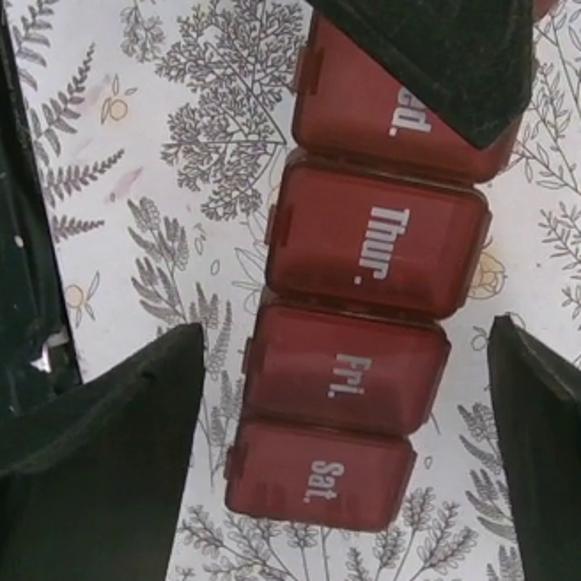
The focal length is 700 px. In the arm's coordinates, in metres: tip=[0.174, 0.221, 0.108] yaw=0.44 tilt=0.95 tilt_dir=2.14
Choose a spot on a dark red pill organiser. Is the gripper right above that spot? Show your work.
Dark red pill organiser: pixel (378, 225)
Spot straight below the gripper: (346, 339)
Error right in the image ≈ 0.010 m
Error up in the image ≈ 0.022 m
Image right, in the arm's axes = (cos(yaw), sin(yaw)) = (cos(0.44), sin(0.44)) = (0.905, 0.426)
Image up, in the arm's axes = (-sin(yaw), cos(yaw)) = (-0.426, 0.905)
Move = error right × image right + error up × image up = 0.010 × (0.905, 0.426) + 0.022 × (-0.426, 0.905) = (0.000, 0.024) m
Goal = tip + move = (0.174, 0.221) + (0.000, 0.024) = (0.174, 0.245) m
Length of the move = √(0.000² + 0.024²) = 0.024 m
Lined up (within 0.02 m)? 0.024 ≥ 0.02, so no
